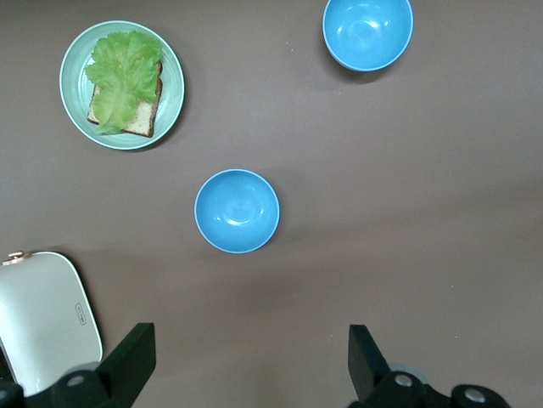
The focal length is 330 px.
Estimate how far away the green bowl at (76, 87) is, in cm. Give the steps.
Physical size ≈ 20.5 cm
Edges: (121, 20), (121, 149)
Size in the image = 149 − 20 = 129 px
Distance from the camera = focal length × physical size ÷ size in the image = 330 × 20.5 ÷ 129 = 52.4 cm
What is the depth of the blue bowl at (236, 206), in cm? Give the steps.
Physical size ≈ 13.7 cm
Edges: (194, 211), (279, 211)
Size in the image = 279 − 194 = 85 px
Distance from the camera = focal length × physical size ÷ size in the image = 330 × 13.7 ÷ 85 = 53.2 cm
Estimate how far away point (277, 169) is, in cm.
56.9
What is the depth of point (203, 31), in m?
0.543
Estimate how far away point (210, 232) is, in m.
0.547
